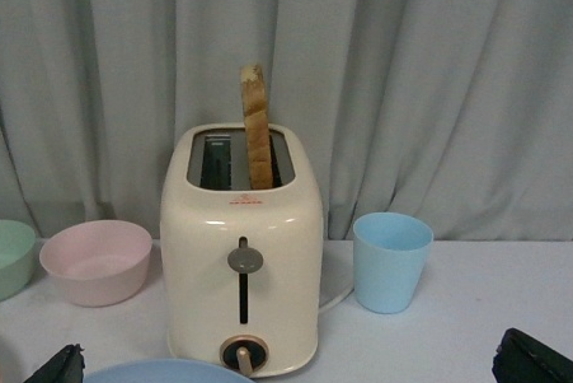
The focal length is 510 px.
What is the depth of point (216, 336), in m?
0.398
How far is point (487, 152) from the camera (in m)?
0.546
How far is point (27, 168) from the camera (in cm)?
57.7
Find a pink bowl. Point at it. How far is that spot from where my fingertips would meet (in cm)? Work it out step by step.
Where the fingertips would meet: at (267, 347), depth ≈ 10.0 cm
Pink bowl: at (95, 260), depth ≈ 58.9 cm
Ahead = object depth - fingertip depth = 58.9 - 10.0 = 48.9 cm
Right of the fingertips ≈ -16.2 cm
Down from the fingertips ≈ 0.8 cm
Total distance = sqrt(ahead^2 + right^2 + down^2) = sqrt(48.9^2 + (-16.2)^2 + 0.8^2) = 51.5 cm
